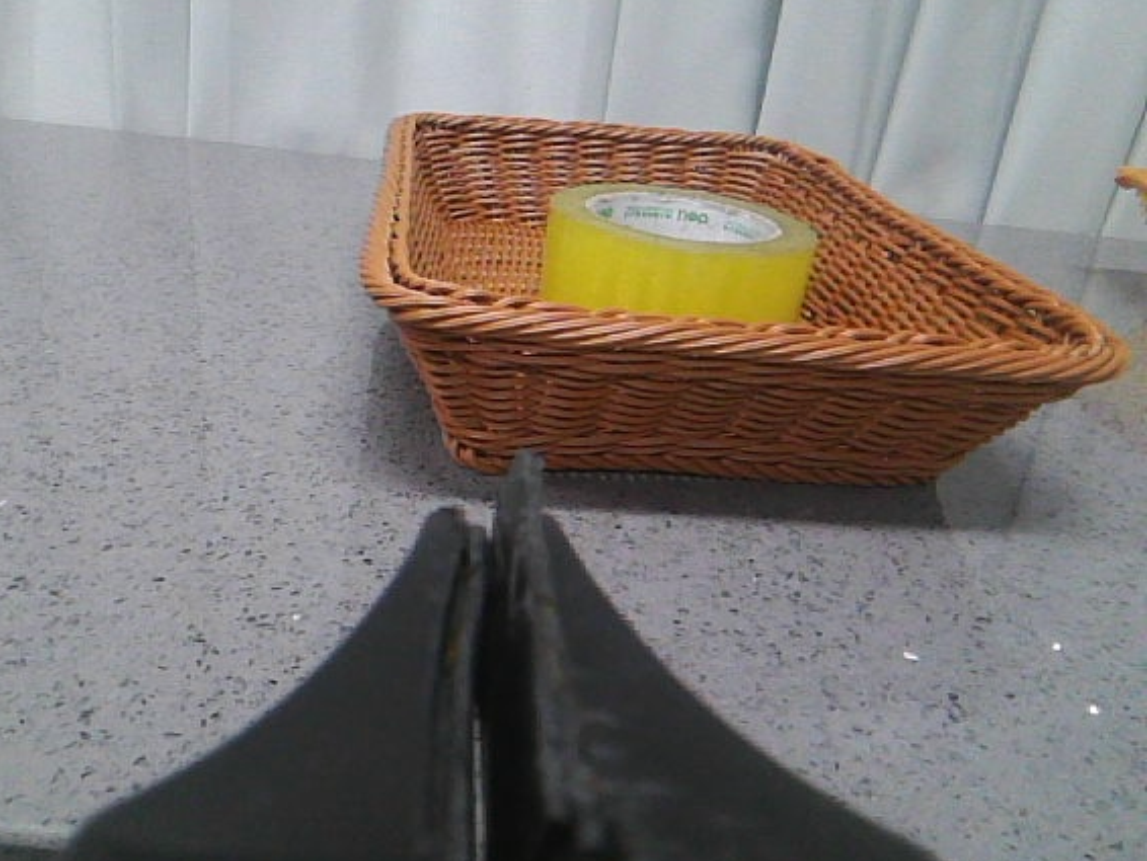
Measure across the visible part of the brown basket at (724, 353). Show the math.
Actual size ≈ 23.7 cm
Edges: (366, 287), (1104, 327)
Size in pixels = √((1104 - 366)² + (327 - 287)²) = 739 px
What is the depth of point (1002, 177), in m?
0.77
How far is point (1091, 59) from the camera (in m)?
0.73
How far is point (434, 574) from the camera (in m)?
0.10
